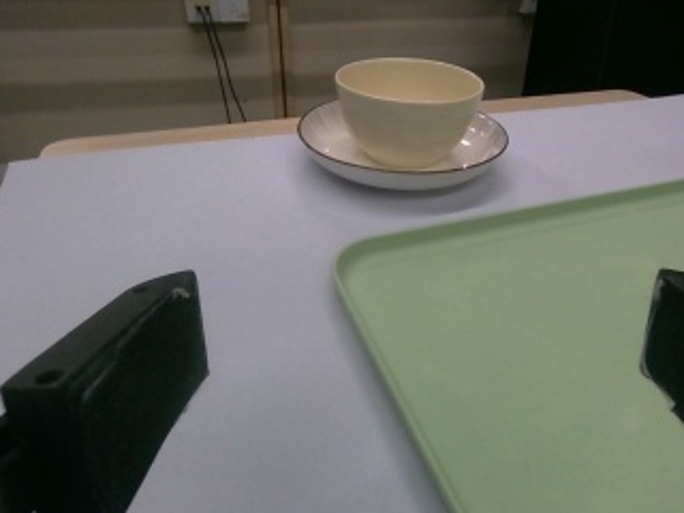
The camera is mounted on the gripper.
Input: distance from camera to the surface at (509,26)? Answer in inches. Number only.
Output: 64.6
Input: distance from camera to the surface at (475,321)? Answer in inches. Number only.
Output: 9.9
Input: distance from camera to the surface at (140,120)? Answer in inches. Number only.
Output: 57.9
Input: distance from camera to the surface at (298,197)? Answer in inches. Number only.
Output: 14.5
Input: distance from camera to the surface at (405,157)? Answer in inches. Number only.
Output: 14.5
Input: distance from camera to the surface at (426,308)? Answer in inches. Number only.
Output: 10.2
